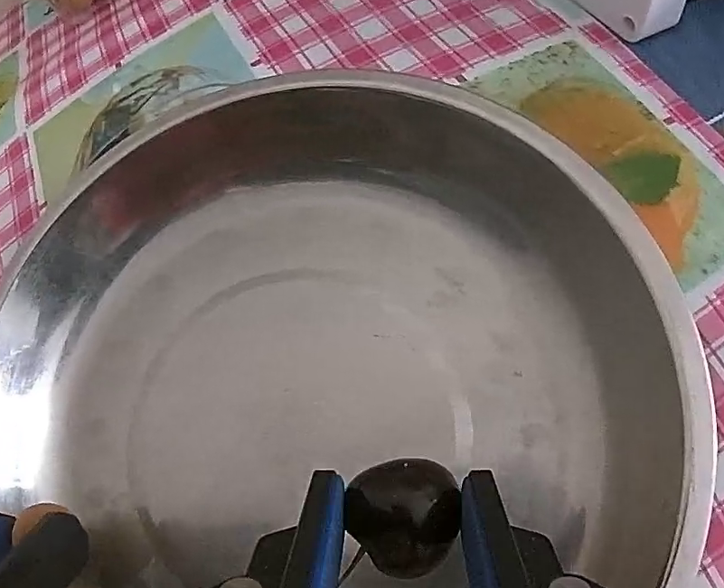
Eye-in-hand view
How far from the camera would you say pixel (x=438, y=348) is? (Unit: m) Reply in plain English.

Seen from the camera, pixel (x=438, y=348) lies at a depth of 0.165 m.

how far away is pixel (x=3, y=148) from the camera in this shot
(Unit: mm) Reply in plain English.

The distance between the lens and pixel (x=3, y=148) is 255 mm.

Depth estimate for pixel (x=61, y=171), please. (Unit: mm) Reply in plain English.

Along the camera's viewing axis, pixel (x=61, y=171) is 236 mm out.

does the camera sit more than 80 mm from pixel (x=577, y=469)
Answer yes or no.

Yes.

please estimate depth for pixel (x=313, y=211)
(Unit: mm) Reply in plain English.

Pixel (x=313, y=211) lies at roughly 188 mm from the camera.

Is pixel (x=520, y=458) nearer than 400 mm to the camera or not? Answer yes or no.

Yes.

